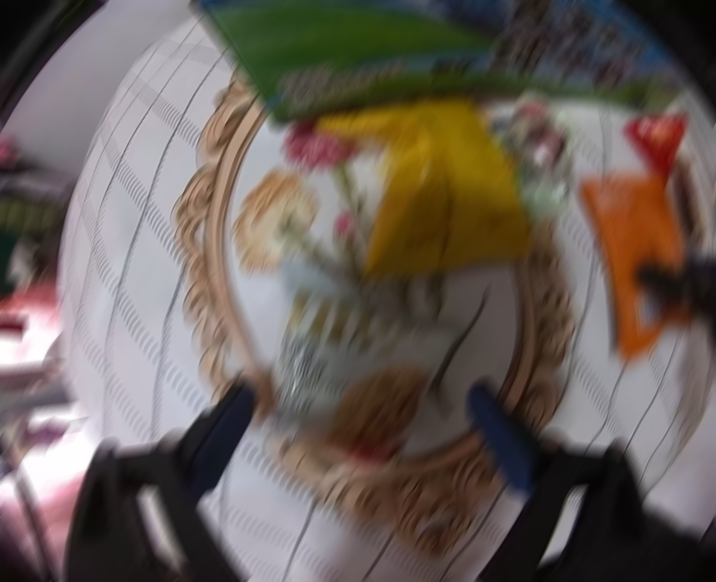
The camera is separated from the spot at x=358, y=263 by 4.8 inches.
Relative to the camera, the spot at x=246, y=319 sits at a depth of 5.0 inches.
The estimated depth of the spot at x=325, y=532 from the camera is 5.0 inches.
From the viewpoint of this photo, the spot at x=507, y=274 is 4.5 inches away.
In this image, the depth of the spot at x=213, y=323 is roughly 5.1 inches.
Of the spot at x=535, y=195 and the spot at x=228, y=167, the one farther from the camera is the spot at x=228, y=167.
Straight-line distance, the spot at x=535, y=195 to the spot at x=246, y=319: 6.0 inches.
